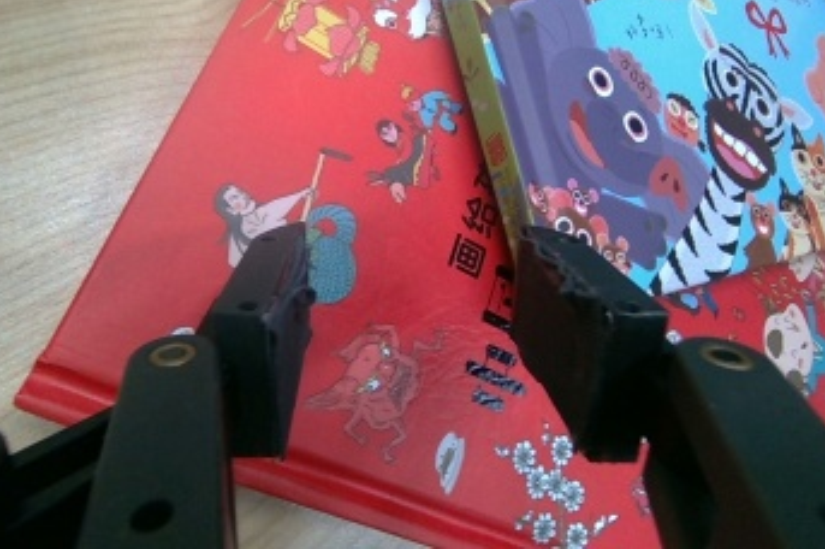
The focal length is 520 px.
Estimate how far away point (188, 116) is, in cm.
10.8
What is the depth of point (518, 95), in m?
0.13
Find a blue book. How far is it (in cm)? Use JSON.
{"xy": [691, 128], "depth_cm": 15.2}
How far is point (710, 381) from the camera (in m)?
0.06
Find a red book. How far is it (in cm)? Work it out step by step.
Position in the image: (330, 210)
Opposite edges: (322, 508), (463, 90)
Size in the image = √((463 - 322)² + (508 - 90)²) = 441 px
Real size ≈ 10.5 cm
Depth = focal length × real size / size in the image = 520 × 10.5 / 441 = 12.4 cm
